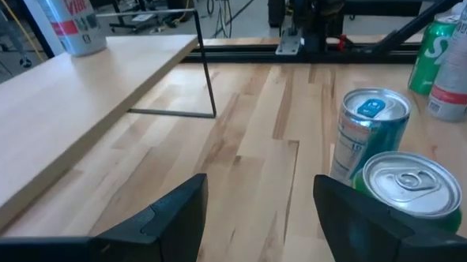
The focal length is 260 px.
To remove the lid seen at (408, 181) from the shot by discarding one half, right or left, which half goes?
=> right
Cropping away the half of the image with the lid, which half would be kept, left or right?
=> left
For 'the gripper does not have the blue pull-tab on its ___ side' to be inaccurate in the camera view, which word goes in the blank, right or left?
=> right
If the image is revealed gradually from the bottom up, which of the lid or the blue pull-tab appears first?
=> the lid
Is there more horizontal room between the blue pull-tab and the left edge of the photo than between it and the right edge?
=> yes
